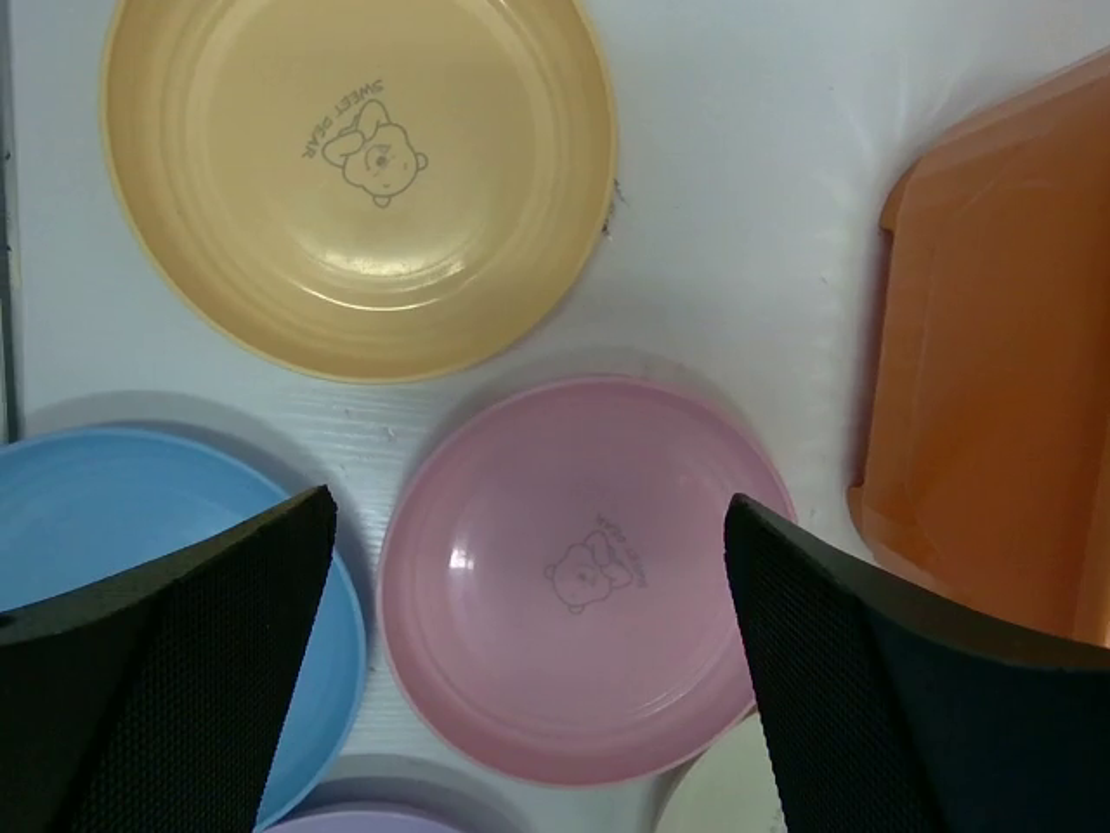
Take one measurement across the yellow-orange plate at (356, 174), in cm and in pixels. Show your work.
Physical span ≈ 20.1 cm
Edges: (117, 190), (609, 190)
Apparent span = 609 - 117 = 492 px
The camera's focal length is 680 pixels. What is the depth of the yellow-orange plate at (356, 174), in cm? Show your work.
Depth = focal length × physical span / apparent span = 680 × 20.1 / 492 = 27.8 cm
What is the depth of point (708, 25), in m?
0.300
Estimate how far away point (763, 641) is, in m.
0.120
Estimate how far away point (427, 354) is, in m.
0.298
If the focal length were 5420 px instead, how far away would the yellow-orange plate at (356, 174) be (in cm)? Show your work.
Depth = focal length × physical span / apparent span = 5420 × 20.1 / 492 = 221.4 cm
